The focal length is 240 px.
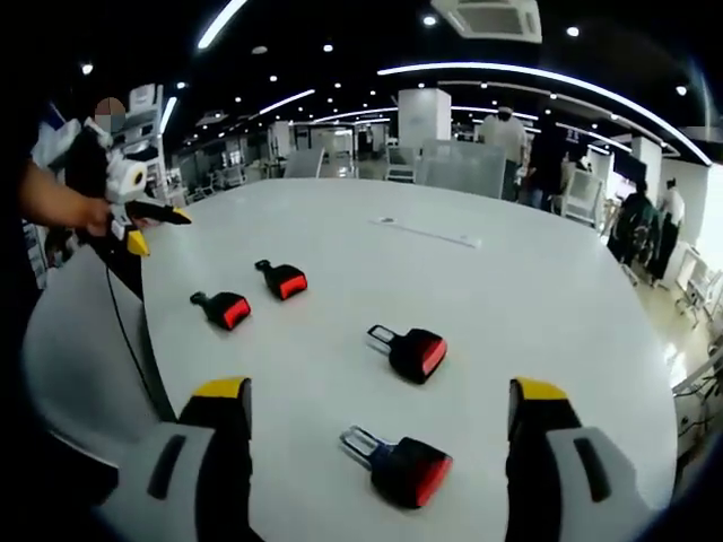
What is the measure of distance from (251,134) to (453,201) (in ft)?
22.100

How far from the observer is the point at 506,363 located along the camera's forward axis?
22.6cm

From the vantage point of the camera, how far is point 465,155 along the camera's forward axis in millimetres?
979

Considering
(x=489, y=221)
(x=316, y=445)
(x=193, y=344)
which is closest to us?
(x=316, y=445)

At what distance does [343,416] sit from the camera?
18.8cm

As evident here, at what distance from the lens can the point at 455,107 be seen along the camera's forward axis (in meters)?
4.858

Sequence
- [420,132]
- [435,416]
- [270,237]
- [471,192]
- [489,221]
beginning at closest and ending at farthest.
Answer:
1. [435,416]
2. [270,237]
3. [489,221]
4. [471,192]
5. [420,132]

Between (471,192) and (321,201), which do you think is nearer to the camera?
(321,201)

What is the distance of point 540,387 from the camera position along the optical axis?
7.9cm

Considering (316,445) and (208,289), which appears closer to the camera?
(316,445)

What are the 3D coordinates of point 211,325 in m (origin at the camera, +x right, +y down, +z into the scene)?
(-0.228, 0.071, 0.286)

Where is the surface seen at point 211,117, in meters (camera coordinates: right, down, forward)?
(-3.979, -4.013, 4.005)

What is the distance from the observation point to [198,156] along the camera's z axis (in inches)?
171.15

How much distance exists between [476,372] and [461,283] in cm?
17.3

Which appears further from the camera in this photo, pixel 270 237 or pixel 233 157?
pixel 233 157

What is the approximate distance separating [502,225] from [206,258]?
81.6cm

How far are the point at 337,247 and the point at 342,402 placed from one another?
0.343 m

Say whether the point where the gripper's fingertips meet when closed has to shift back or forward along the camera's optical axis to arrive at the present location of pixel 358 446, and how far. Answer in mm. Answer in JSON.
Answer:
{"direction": "forward", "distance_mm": 36}

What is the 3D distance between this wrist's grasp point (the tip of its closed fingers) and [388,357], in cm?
12.7

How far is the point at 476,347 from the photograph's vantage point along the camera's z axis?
0.251 meters

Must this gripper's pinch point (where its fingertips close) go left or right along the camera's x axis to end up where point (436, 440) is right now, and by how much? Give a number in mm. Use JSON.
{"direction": "right", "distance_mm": 53}

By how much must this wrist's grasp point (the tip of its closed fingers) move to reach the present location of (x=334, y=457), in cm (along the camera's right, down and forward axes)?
(-3.2, 8.6, 2.7)

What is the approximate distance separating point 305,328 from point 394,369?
12.5 cm

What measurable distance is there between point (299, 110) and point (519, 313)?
7.750 metres

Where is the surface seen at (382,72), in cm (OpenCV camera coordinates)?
(27.5, -436.1, 369.6)

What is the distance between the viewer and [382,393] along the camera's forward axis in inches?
8.23

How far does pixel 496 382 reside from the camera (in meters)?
0.206
